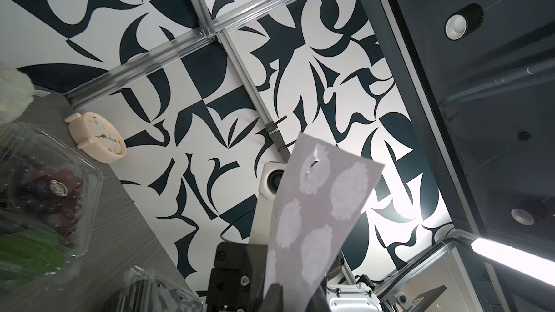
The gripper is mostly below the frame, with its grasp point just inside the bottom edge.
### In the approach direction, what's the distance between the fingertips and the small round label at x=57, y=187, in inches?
The small round label at x=57, y=187 is 7.9 in ahead.

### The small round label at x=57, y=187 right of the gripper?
No.

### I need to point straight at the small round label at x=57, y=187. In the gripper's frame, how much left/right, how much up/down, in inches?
Move 13.3 in left and 2.4 in down.

